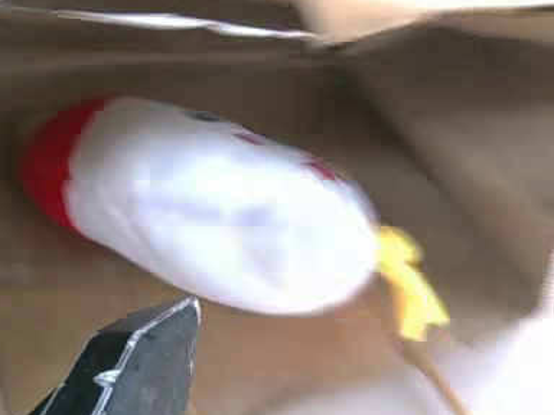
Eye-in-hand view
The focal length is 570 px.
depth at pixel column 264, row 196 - 144 millimeters
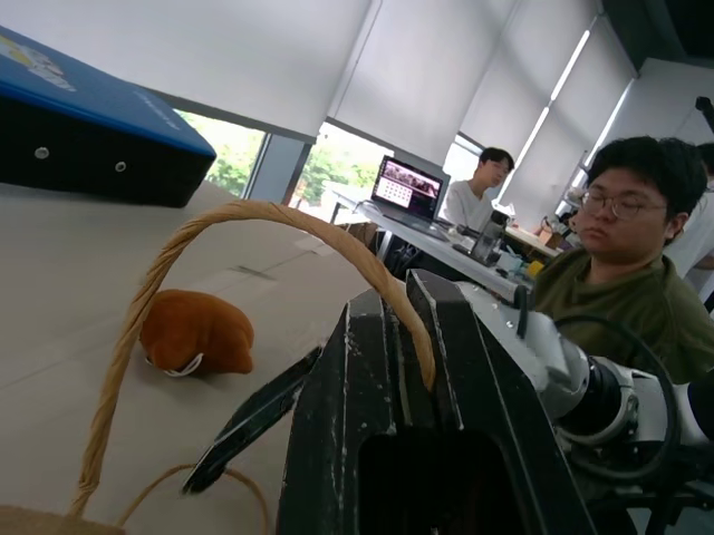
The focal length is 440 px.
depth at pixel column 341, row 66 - 1699 millimeters
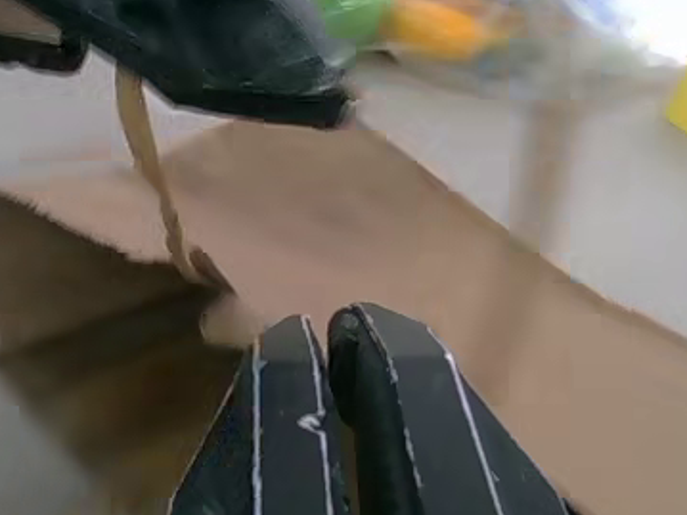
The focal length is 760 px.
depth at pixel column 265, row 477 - 63 millimeters
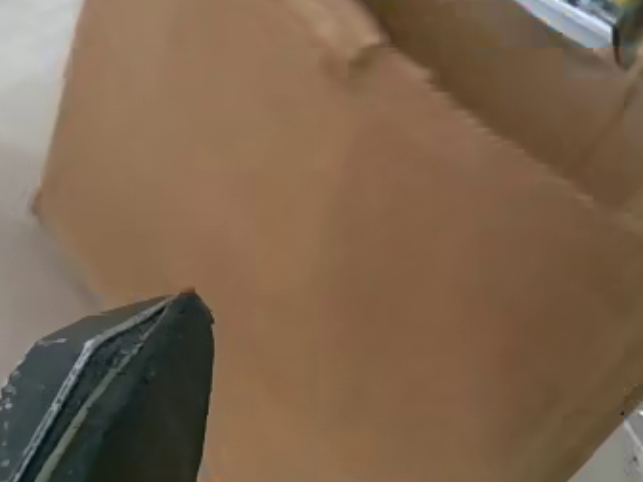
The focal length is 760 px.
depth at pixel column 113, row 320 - 83 millimeters
